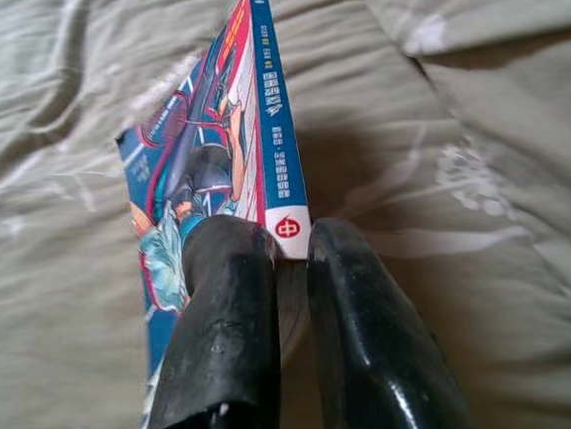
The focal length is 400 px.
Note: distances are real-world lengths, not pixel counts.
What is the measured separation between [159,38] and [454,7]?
0.786ft

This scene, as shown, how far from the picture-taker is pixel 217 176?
175 mm

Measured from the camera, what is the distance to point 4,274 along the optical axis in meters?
0.26

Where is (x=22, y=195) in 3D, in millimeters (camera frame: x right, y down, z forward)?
(-196, -14, 287)

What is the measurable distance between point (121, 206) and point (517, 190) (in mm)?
235

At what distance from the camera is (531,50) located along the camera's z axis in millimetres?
165

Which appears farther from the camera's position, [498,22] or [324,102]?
[324,102]

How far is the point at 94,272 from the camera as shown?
24.6cm

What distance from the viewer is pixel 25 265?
0.853 ft

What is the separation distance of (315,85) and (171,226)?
13.9 centimetres

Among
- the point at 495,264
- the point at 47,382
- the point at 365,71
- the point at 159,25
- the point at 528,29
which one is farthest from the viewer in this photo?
the point at 159,25

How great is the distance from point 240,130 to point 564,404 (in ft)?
0.58

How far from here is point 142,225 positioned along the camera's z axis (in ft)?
0.80

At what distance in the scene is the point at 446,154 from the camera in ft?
0.73

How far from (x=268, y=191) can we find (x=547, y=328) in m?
0.14

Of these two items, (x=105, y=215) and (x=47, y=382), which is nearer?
(x=47, y=382)

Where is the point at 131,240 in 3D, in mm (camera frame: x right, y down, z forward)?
(-99, 17, 250)

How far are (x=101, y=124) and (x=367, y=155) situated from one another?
0.680 feet

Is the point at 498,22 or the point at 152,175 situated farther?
the point at 152,175

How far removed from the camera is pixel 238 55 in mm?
182

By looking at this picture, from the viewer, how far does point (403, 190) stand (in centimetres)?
22.2

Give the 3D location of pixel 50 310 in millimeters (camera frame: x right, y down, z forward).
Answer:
(-146, 60, 240)

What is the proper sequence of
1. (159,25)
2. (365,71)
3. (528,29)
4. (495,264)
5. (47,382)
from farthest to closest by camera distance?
(159,25)
(365,71)
(47,382)
(495,264)
(528,29)
